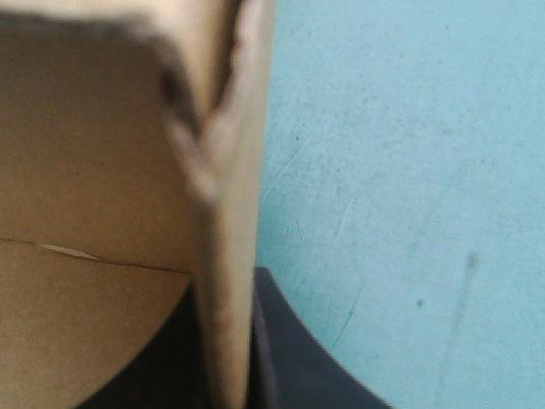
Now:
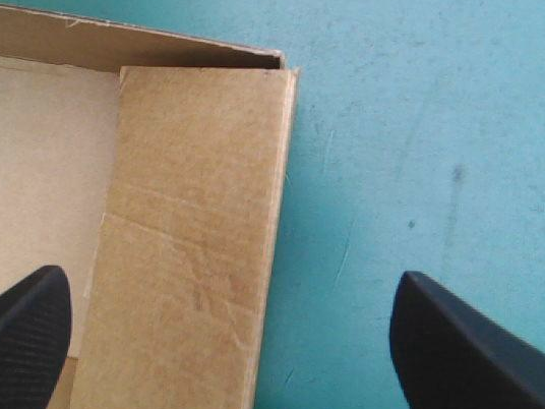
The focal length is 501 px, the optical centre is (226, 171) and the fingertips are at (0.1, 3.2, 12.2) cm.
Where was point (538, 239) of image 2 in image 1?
out of view
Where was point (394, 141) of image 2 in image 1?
[412, 218]
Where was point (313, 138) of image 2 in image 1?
[333, 200]
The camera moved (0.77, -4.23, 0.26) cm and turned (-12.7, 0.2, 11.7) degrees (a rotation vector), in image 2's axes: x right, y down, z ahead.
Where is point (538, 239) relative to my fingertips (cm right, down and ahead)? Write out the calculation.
In image 1: out of view, so can't triangulate
Depth ≈ 27.3 cm
Right of the camera ≈ 16.8 cm
Down from the camera ≈ 3.7 cm
Offset = (right, down, depth) − fingertips = (16.8, 3.7, 27.3) − (0.1, 3.2, 12.2) = (16.7, 0.5, 15.1) cm
Between the fingers? no
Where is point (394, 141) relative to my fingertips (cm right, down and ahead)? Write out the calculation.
In image 1: (412, 218)
Lens distortion: small
Without the rotation = (412, 218) rotated by (12.7, -0.2, -11.7) degrees = (407, 68)
Parallax in y = 68 − 141 = -73 px
Pixels from centre = 68 − 171 = -103 px
Depth = (focal length × move down − pixels from centre × move ahead) / parallax = (501 × (-4.23) − (-103) × 0.26) / (-73) = (-2119.23 − (-26.78)) / (-73) = -2092.45 / (-73) = 28.7 cm
Right of the camera = (x − centre x) × depth / focal length = (394 − 226) × 28.7 / 501 = 9.6 cm
Down from the camera = (y − centre y) × depth / focal length = (141 − 171) × 28.7 / 501 = -1.7 cm
Offset = (right, down, depth) − fingertips = (9.6, -1.7, 28.7) − (0.1, 3.2, 12.2) = (9.5, -4.9, 16.5) cm
Between the fingers? no
